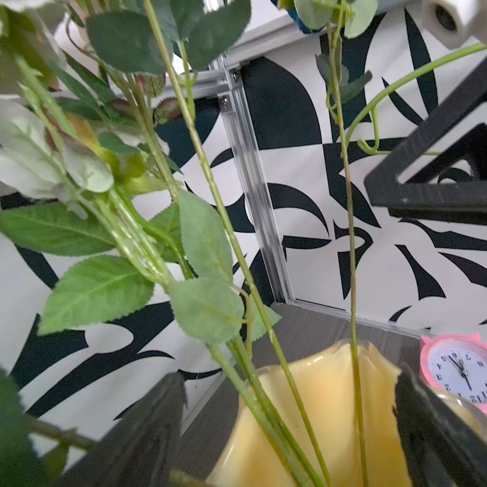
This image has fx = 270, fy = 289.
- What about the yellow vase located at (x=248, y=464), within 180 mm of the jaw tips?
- yes
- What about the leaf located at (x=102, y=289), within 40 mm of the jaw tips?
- no
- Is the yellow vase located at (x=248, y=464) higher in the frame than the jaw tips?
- no
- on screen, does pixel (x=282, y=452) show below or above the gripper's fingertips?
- below
